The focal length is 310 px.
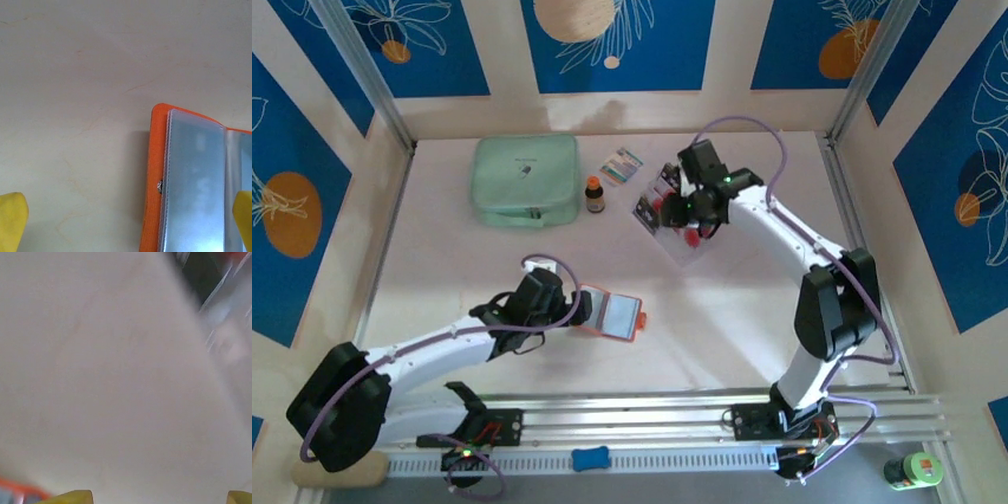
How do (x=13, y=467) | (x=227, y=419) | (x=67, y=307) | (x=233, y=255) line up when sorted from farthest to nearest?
(x=13, y=467) > (x=67, y=307) > (x=227, y=419) > (x=233, y=255)

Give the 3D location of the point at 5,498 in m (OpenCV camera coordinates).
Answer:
(-0.097, 0.098, 0.256)

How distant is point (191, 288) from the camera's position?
0.192 m

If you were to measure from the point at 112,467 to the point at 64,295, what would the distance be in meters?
0.134

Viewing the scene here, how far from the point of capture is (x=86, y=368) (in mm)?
237

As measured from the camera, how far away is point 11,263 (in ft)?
0.855

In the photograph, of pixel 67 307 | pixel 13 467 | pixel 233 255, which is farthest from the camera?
pixel 13 467

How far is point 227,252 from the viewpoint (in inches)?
6.15

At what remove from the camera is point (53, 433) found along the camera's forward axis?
0.817 feet

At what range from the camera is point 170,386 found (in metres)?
0.213

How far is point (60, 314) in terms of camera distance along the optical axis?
24.5cm

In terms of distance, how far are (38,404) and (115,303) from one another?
0.329ft

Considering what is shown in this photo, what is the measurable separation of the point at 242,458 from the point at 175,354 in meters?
0.082

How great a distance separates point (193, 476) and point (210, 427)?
3.6cm

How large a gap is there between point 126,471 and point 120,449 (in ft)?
0.053

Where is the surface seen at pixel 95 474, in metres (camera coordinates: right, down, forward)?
(-0.022, 0.073, 0.236)

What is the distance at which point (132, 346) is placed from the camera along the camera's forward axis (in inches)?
8.80

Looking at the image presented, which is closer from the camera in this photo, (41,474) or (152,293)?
(152,293)

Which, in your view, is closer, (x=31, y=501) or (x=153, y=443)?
(x=153, y=443)

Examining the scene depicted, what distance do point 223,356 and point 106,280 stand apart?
0.328ft

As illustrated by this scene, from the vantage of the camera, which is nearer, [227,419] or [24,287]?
[227,419]

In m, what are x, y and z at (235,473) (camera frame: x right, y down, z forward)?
(0.072, 0.063, 0.198)

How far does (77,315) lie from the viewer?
23.9 centimetres
